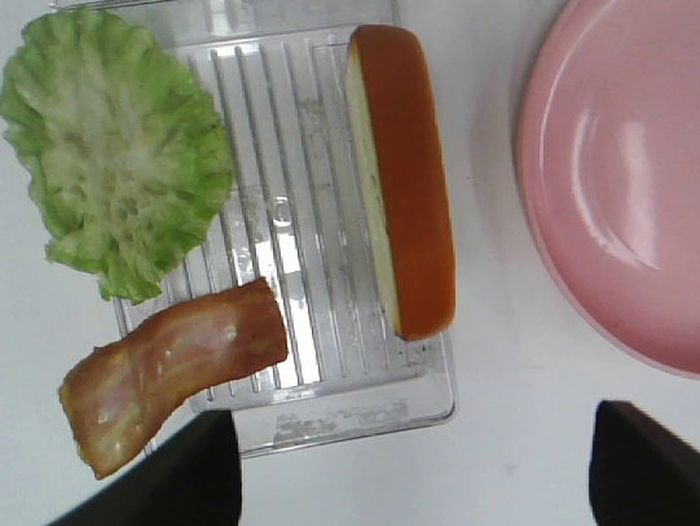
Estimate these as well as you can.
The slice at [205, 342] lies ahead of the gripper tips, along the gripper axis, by 6.9 inches.
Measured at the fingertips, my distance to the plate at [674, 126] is 10.2 inches.
